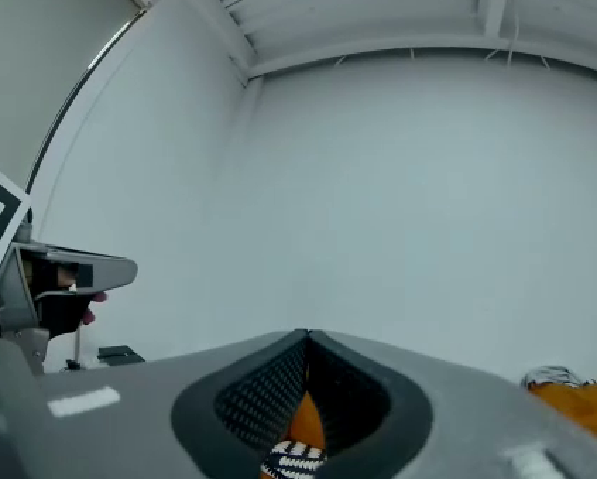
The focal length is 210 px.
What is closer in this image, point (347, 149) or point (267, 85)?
point (347, 149)

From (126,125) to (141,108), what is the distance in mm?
135

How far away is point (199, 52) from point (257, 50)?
0.515 metres

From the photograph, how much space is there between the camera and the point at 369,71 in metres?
1.116

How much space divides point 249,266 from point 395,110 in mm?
1190

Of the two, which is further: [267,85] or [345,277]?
[267,85]

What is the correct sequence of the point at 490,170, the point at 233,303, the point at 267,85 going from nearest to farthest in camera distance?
1. the point at 490,170
2. the point at 233,303
3. the point at 267,85

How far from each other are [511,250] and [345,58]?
1585mm

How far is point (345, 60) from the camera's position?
3.988 ft

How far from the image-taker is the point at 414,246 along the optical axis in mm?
844

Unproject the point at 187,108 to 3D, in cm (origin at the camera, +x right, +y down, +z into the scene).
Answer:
(-70.3, -79.7, 111.2)

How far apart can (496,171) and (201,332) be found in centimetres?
181.0

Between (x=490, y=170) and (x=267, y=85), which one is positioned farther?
(x=267, y=85)

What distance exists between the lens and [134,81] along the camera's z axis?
0.816m

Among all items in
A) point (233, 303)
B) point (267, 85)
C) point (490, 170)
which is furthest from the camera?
point (267, 85)

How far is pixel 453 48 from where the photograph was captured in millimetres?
895

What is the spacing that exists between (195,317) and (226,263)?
41.1 centimetres

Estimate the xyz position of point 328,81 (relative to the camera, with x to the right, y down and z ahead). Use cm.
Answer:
(18.9, -107.6, 122.8)

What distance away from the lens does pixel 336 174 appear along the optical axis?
41.65 inches

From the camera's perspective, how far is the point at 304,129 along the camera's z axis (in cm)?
121.0

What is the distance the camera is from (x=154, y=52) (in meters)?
0.849

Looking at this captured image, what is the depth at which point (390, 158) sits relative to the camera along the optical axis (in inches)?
37.70

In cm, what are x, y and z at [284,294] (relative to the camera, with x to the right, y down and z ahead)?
(-7.1, 27.3, 104.6)
